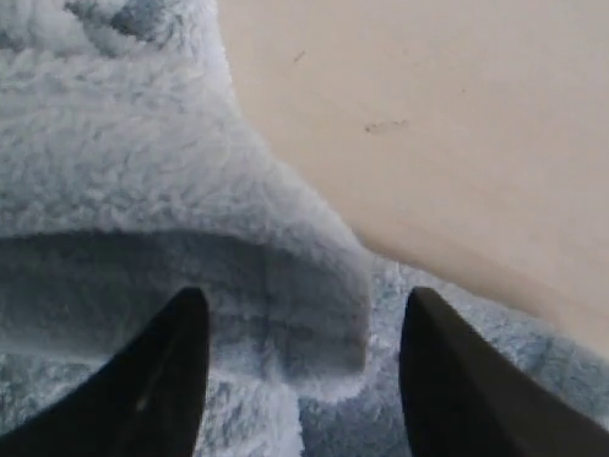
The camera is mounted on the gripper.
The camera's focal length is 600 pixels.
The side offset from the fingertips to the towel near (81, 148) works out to 3.6 cm left.
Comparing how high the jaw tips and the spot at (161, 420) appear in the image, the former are higher.
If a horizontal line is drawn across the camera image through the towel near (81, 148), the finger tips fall below it.
